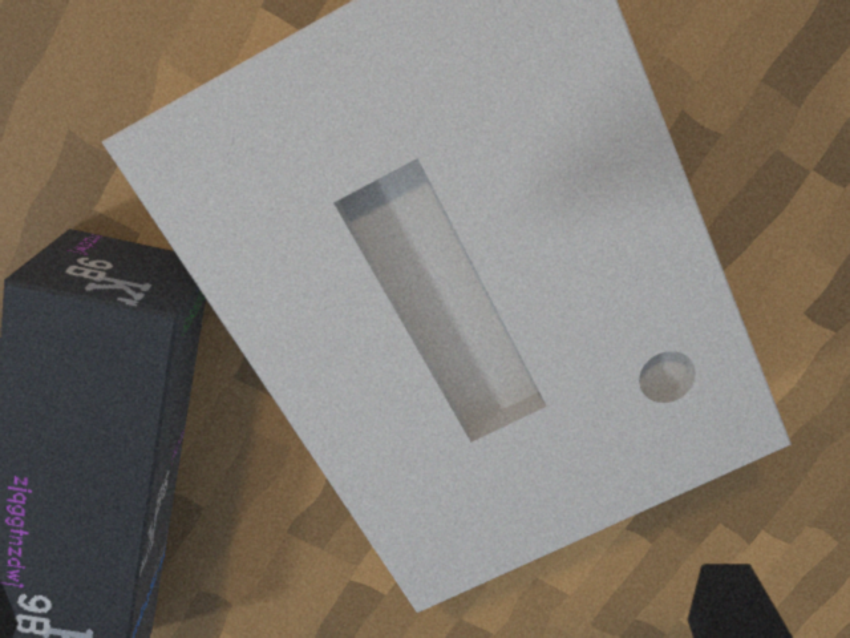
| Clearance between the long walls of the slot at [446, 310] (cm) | 2.0 |
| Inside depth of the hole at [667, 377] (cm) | 0.6 |
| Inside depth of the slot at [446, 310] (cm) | 0.8 |
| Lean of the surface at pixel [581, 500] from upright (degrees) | 90 |
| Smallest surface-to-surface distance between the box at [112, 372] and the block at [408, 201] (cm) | 0.7 |
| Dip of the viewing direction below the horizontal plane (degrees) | 68 |
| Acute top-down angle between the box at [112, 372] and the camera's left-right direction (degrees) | 76 |
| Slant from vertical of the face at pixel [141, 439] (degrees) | 90 |
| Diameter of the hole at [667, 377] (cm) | 1.4 |
